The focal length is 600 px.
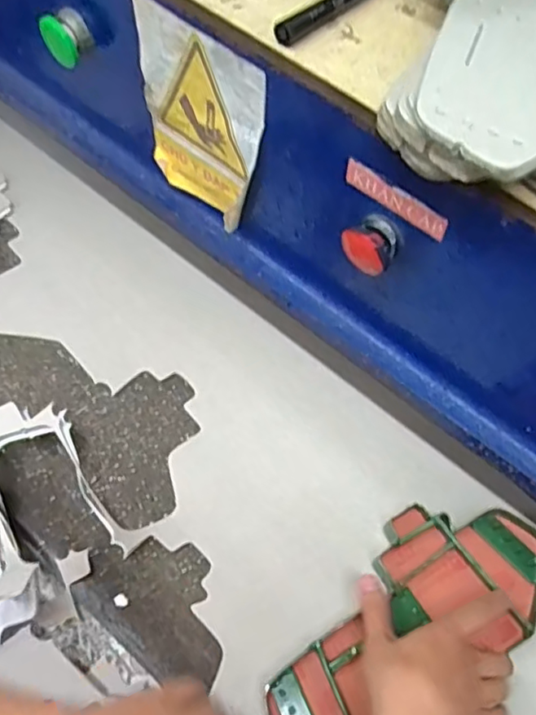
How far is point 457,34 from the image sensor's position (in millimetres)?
359

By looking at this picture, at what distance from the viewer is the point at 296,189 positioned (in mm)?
480

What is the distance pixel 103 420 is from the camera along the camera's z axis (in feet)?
2.074

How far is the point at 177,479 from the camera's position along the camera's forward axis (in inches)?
23.46

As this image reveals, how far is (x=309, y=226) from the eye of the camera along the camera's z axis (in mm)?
501

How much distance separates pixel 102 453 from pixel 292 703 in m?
0.298

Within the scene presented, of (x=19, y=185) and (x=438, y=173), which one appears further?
(x=19, y=185)

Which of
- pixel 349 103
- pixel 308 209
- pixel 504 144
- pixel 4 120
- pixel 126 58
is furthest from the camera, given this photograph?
pixel 4 120

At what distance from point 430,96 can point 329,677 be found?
44.5 centimetres

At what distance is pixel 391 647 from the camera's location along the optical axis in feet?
1.392

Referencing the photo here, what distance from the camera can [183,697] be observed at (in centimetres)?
42.5

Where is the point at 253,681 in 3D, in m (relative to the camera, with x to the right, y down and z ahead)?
(-0.013, 0.285, 0.511)

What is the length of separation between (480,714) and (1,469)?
485 mm

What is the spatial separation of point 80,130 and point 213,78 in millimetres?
254

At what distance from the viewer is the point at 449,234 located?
15.73 inches

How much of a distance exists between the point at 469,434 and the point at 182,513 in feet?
0.920

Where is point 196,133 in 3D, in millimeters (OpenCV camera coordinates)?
(-60, -188, 525)

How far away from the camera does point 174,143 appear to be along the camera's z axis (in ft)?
1.830

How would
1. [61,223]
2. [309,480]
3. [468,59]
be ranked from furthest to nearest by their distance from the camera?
[61,223]
[309,480]
[468,59]

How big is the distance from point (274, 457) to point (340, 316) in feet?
0.547

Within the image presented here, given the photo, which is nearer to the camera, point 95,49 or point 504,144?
point 504,144

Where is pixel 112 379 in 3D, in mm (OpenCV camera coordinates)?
(-167, 25, 653)

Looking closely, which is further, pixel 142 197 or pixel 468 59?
pixel 142 197
